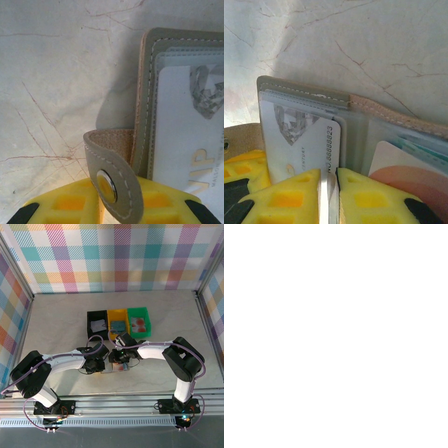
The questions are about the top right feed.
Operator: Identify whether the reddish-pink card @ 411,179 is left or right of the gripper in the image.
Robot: right
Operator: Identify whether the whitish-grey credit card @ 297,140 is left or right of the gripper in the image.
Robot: left
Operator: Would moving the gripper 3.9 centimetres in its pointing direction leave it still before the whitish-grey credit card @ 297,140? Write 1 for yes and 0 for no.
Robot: 0
